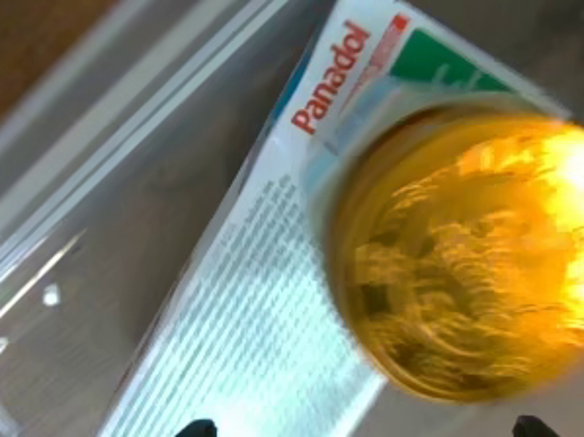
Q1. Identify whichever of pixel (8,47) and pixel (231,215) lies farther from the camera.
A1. pixel (8,47)

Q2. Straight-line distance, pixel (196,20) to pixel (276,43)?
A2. 19 millimeters

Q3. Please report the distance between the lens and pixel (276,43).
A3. 149 millimeters

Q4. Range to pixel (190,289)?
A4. 136 millimeters

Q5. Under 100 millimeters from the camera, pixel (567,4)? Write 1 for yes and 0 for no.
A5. 0

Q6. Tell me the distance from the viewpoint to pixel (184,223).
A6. 166 millimeters

